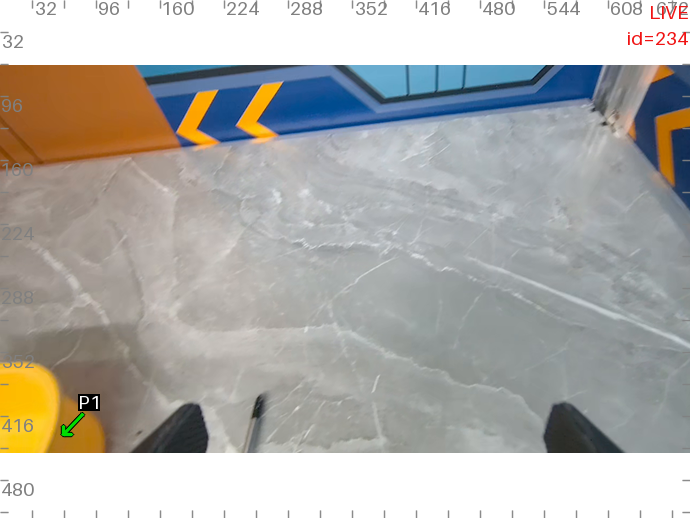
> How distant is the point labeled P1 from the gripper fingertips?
22.4 cm
